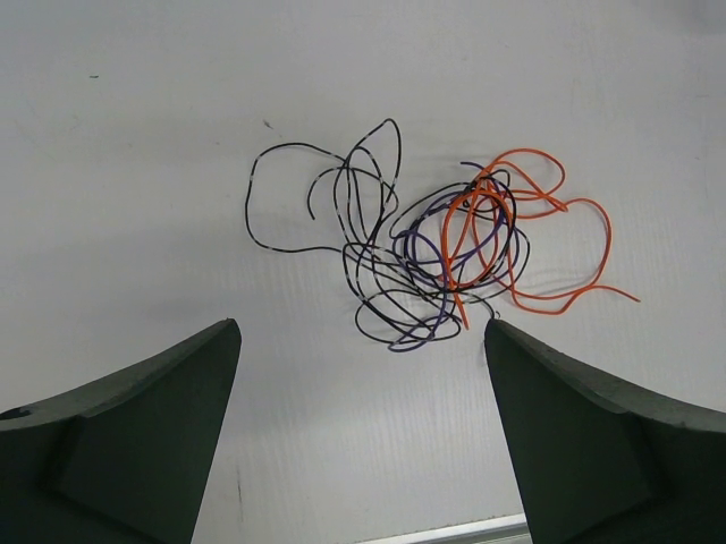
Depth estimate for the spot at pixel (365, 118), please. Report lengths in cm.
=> 27.7 centimeters from the camera.
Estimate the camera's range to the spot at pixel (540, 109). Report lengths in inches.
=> The depth is 11.2 inches.
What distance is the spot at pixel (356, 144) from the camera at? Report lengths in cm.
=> I'd say 27.7 centimeters.
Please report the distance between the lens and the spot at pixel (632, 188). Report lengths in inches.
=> It's 11.4 inches away.
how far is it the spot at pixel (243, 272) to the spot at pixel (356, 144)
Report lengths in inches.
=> I get 4.2 inches.
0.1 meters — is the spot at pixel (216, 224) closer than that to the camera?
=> No.
